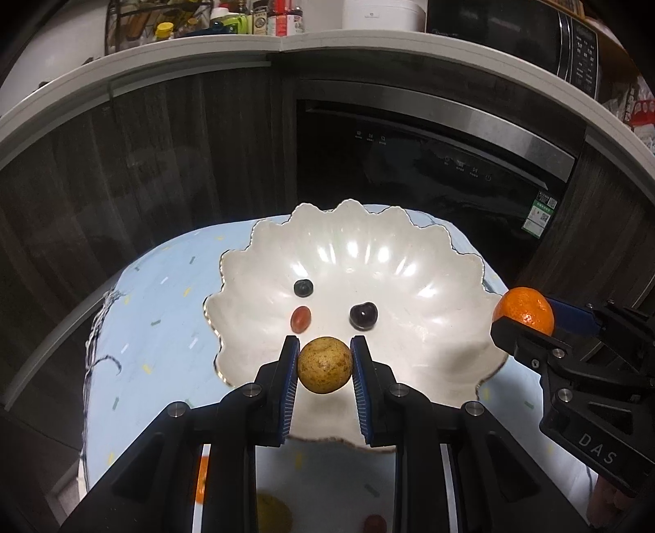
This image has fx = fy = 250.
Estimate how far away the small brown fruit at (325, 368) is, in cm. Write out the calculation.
Real size ~ 2.5 cm
Edge pixels: (325, 336), (325, 394)
Size in the image = 394 - 336 = 58 px
Depth = focal length * real size / size in the image = 250 * 2.5 / 58 = 10.8 cm
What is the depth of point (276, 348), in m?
0.236
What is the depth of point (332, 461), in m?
0.171
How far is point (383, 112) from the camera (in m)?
0.395
